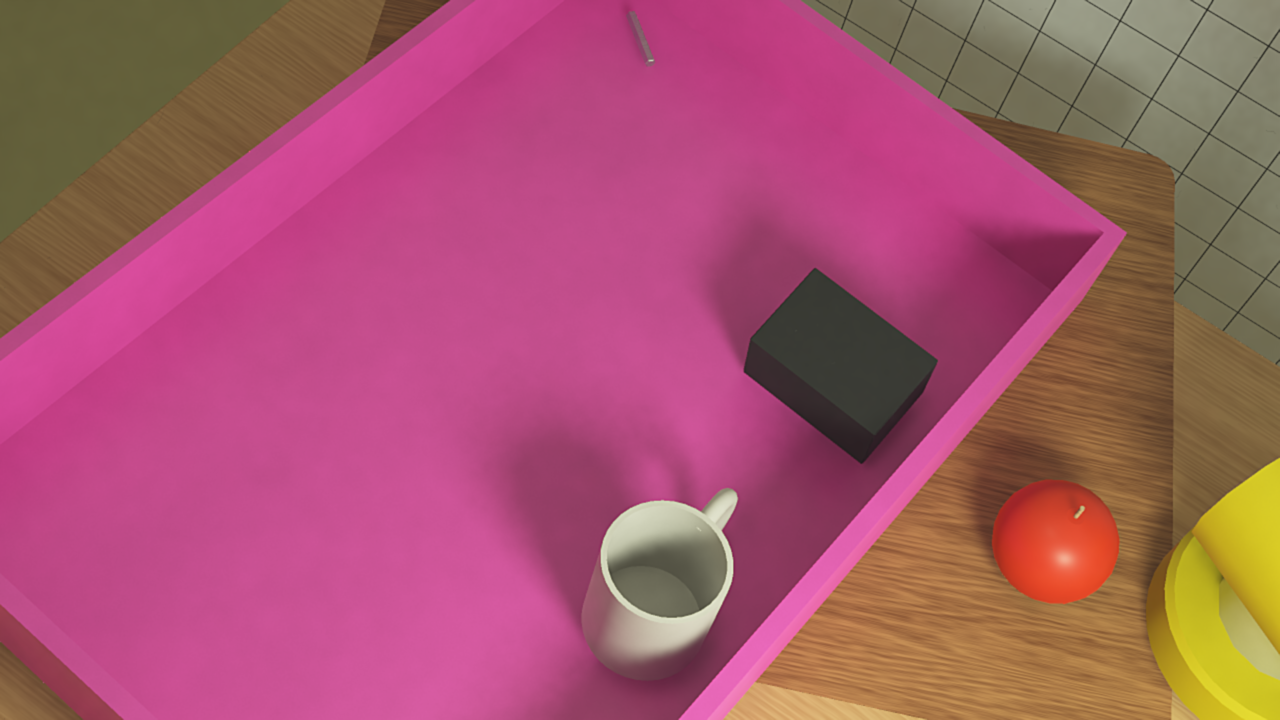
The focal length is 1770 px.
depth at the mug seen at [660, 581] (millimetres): 974
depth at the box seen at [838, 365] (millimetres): 1008
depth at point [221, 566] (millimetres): 944
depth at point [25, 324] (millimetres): 919
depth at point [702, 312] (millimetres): 1075
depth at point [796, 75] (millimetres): 1154
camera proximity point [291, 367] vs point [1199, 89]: point [291, 367]
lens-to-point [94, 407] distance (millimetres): 981
